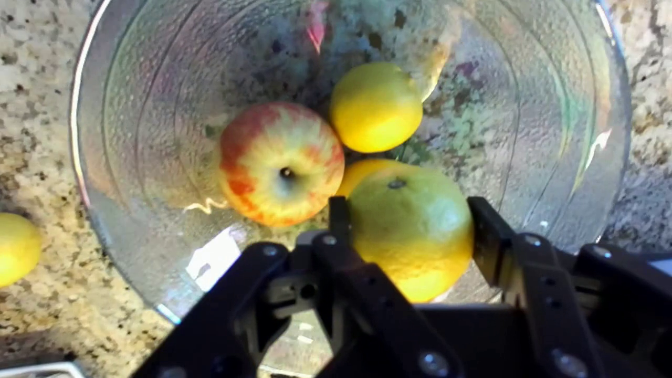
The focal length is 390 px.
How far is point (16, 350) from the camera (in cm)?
39.8
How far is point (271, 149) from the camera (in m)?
0.22
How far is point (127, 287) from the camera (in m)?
0.37
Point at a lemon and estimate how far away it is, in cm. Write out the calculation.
Location: (376, 101)
Edges: (353, 69), (397, 145)
Span in pixels = √((397 - 353)² + (145 - 69)²) = 88 px
Real span ≈ 5.9 cm
Depth = focal length · real span / span in pixels = 390 · 5.9 / 88 = 26.1 cm
